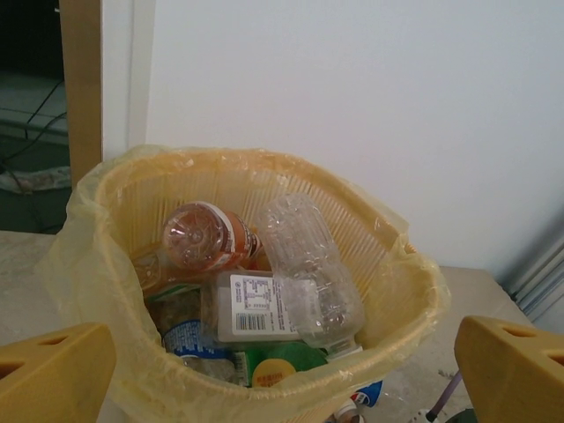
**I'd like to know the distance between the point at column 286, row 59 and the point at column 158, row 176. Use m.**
I'd say 0.294 m.

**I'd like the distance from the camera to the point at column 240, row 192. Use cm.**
39.1 cm, roughly.

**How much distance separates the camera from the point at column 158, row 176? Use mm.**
Around 322 mm.

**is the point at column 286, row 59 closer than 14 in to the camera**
nope

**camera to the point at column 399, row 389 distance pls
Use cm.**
Approximately 53.8 cm.

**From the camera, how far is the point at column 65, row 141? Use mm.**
Somewhere near 2187 mm.

